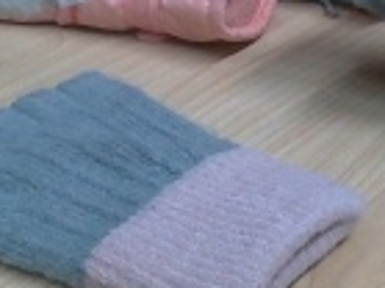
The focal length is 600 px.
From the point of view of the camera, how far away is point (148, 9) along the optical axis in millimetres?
332

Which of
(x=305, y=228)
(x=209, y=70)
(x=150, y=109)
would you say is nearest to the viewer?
(x=305, y=228)

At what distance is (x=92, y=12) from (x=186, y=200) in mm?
192

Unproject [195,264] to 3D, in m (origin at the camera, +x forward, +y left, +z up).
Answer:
(0.163, -0.001, -0.033)

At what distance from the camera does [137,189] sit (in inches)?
8.00

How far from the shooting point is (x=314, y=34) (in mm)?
359

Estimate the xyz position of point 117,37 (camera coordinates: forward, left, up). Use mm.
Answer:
(359, 45, 63)

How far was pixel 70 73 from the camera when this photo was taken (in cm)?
31.5

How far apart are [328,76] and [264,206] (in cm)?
14.4

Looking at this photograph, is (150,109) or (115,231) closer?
(115,231)

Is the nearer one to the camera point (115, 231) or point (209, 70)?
point (115, 231)

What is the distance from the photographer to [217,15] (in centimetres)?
31.2

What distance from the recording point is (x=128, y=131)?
0.243 meters

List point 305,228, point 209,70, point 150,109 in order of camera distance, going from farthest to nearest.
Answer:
point 209,70 → point 150,109 → point 305,228

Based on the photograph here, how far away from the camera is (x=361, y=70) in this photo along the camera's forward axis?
1.039ft

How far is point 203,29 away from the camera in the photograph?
0.320m

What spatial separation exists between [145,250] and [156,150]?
0.064 m

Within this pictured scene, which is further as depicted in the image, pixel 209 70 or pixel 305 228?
pixel 209 70

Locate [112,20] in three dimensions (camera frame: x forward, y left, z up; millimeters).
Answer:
(348, 47, 71)

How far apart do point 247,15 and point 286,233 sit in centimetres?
19.5

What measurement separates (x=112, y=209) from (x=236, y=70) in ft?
0.476

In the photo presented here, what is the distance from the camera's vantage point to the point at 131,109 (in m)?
0.256

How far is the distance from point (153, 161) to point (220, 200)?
40 millimetres
